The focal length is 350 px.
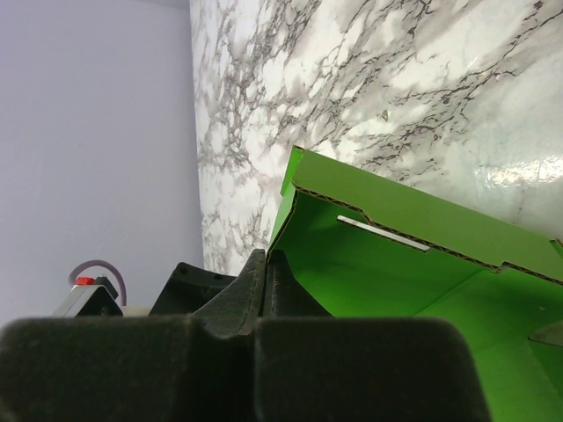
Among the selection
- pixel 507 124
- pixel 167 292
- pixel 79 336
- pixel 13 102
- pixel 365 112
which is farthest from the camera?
pixel 13 102

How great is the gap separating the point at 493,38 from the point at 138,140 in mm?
727

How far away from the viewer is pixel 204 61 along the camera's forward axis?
0.64 metres

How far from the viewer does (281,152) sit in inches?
12.99

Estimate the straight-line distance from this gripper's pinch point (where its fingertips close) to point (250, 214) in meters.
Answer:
0.28

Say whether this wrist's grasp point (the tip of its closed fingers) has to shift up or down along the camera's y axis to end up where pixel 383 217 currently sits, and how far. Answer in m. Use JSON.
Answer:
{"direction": "up", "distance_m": 0.018}

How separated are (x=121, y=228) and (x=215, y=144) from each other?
0.29 meters

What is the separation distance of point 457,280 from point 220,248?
493 millimetres

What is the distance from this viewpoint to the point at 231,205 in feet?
1.67

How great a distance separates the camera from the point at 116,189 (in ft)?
2.35

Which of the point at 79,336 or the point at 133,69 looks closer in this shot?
the point at 79,336

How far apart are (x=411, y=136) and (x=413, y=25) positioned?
5.4 centimetres

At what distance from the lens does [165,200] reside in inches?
29.76

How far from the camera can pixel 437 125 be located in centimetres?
16.0

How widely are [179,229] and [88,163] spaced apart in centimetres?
22.6

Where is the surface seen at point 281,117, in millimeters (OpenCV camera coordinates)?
(-3, -90, 326)

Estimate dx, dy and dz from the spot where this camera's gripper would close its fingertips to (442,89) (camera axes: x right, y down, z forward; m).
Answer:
(0.078, -0.076, 0.007)

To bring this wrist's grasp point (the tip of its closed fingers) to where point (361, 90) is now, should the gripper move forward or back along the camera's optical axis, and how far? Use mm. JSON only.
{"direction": "forward", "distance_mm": 63}

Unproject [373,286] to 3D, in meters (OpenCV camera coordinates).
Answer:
(0.040, 0.033, 0.155)

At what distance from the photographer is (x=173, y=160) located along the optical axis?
76.6cm

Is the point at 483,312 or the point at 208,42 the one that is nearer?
the point at 483,312

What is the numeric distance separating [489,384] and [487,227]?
7.2cm

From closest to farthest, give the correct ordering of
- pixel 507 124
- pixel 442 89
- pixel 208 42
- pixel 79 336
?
pixel 79 336, pixel 507 124, pixel 442 89, pixel 208 42

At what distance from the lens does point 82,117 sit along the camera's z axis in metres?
0.70

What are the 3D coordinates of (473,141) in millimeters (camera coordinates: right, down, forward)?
(79, -30, 143)

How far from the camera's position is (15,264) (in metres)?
0.64

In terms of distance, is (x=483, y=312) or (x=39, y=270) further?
(x=39, y=270)
